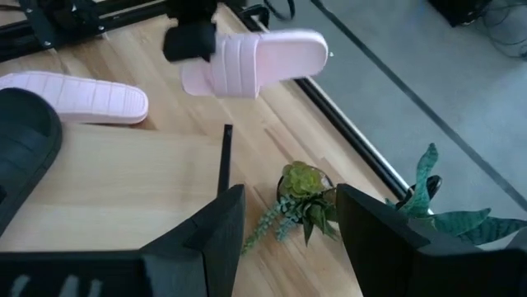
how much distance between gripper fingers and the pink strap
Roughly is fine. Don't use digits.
Two hundred forty-three millimetres
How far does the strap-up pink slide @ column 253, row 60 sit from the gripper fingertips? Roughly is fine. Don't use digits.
Two hundred thirty-two millimetres
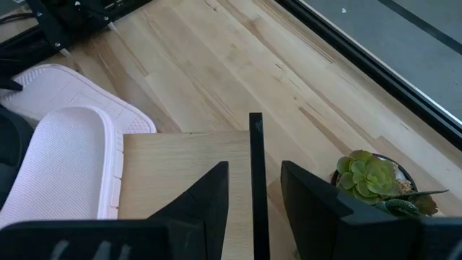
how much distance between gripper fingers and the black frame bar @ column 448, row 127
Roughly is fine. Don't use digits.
Four hundred twelve millimetres
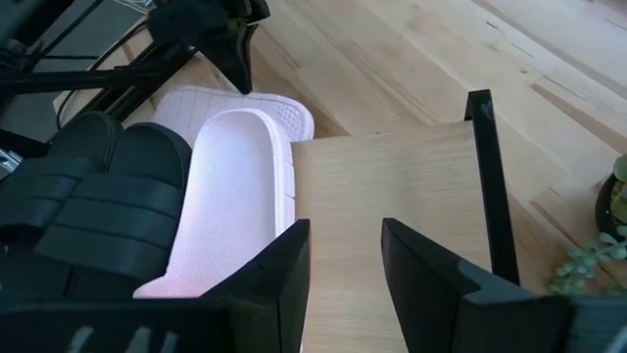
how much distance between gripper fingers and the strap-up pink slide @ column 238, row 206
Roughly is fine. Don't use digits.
One hundred twenty-six millimetres
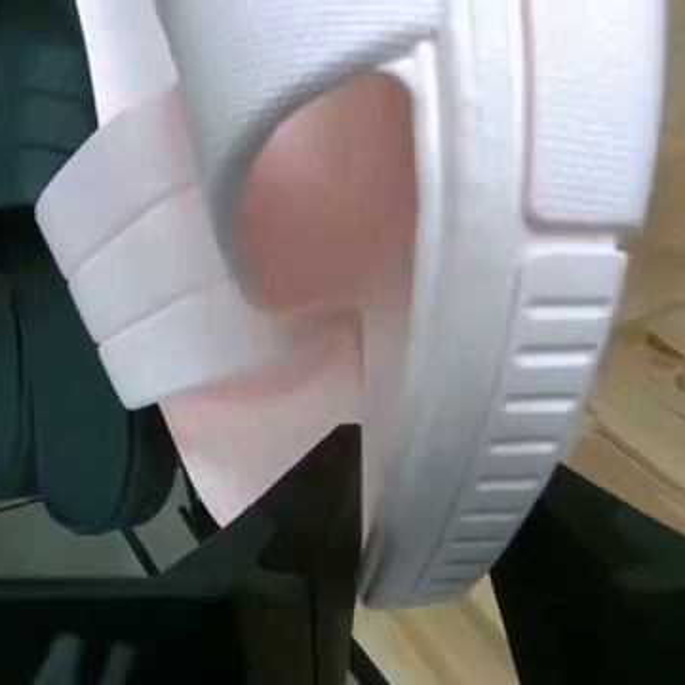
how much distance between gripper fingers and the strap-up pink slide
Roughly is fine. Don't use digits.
Forty-nine millimetres
